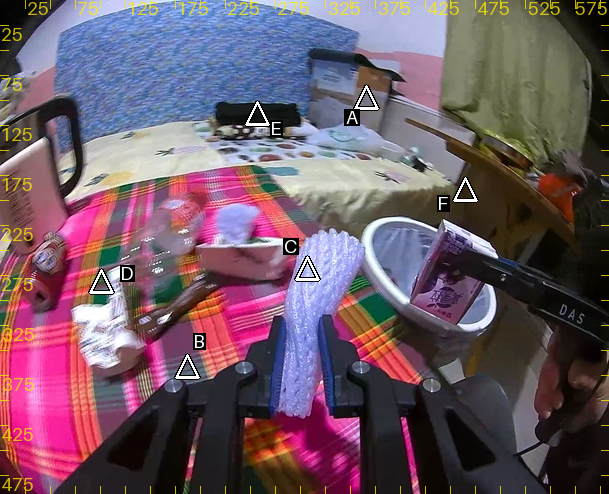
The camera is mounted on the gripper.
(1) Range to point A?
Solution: The depth at point A is 1.028 meters.
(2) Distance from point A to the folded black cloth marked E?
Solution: Taking depth into account, the folded black cloth marked E and point A are 0.610 meters apart.
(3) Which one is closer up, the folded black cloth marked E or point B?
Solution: Comparing the folded black cloth marked E and point B, the smaller distance from the camera belongs to point B.
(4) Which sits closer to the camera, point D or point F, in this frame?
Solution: Of point D and point F, the lower depth value goes to point D.
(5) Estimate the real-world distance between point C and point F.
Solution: The actual distance between point C and point F is close to 1.266 meters.
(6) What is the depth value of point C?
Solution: The camera's distance to point C comes out to 0.131 meters.
